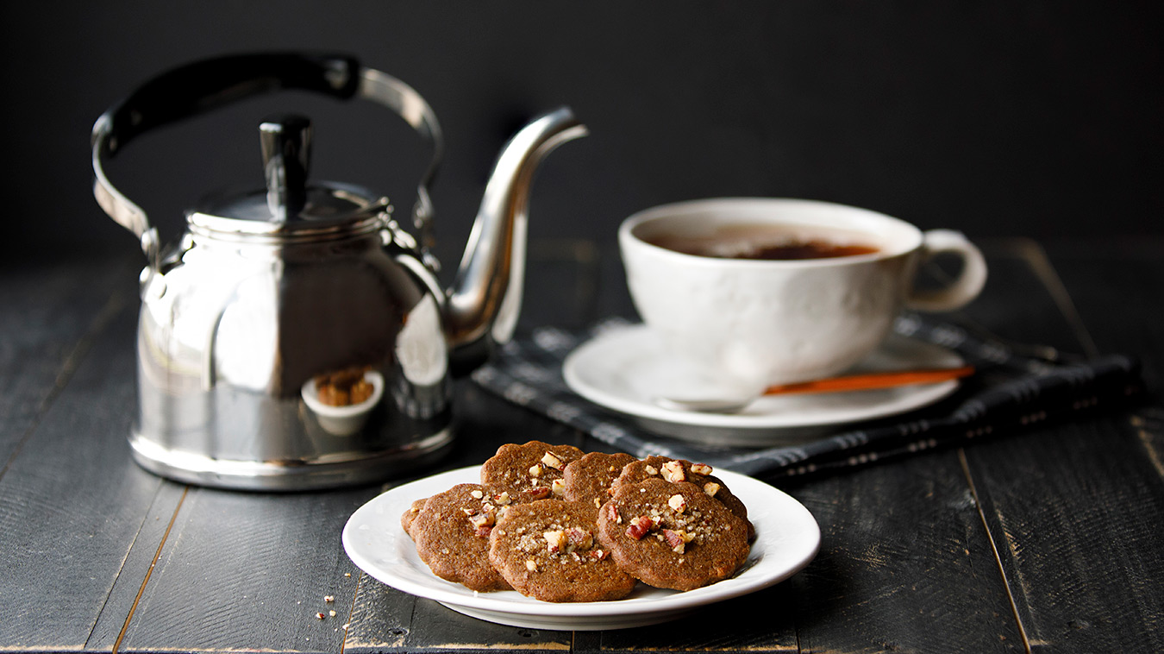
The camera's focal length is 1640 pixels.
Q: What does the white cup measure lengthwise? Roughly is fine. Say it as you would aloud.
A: fifteen centimetres
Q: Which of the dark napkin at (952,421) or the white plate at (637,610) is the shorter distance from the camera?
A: the white plate
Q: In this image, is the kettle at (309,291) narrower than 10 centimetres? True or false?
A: false
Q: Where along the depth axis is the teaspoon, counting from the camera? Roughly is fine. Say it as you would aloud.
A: sixty-nine centimetres
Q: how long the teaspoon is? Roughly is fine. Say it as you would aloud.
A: thirteen centimetres
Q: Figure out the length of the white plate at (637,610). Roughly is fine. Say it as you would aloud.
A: fifteen centimetres
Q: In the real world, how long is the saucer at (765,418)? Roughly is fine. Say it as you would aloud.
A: sixteen centimetres
